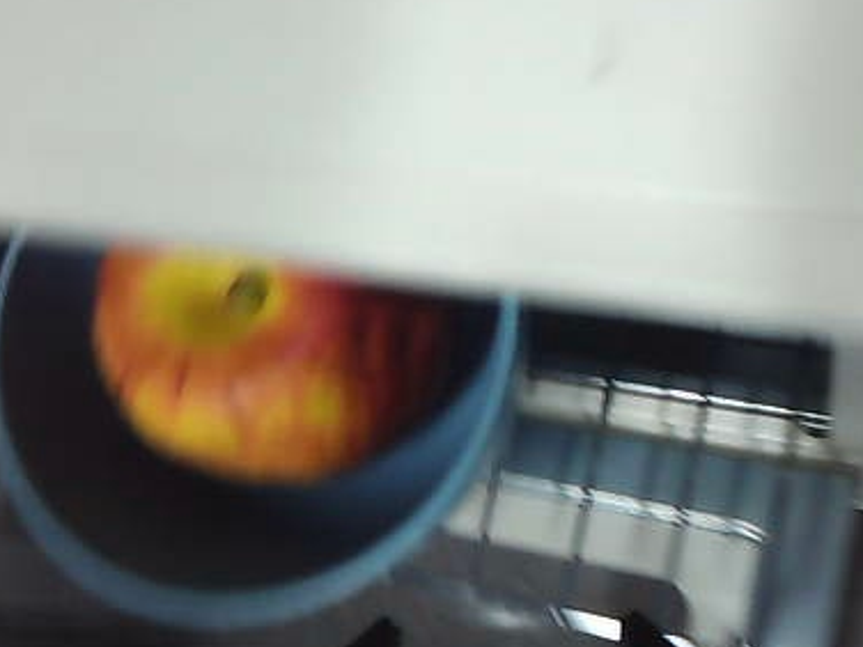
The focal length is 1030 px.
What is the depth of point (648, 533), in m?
0.305
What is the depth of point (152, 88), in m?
0.132
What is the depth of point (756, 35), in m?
0.110
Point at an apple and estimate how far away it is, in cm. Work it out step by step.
Location: (246, 363)
Endpoints: (92, 341), (422, 401)
Size in pixels = √((422 − 92)² + (401 − 341)²) = 335 px
Real size ≈ 6.9 cm
Depth = focal length × real size ÷ size in pixels = 1030 × 6.9 ÷ 335 = 21.2 cm
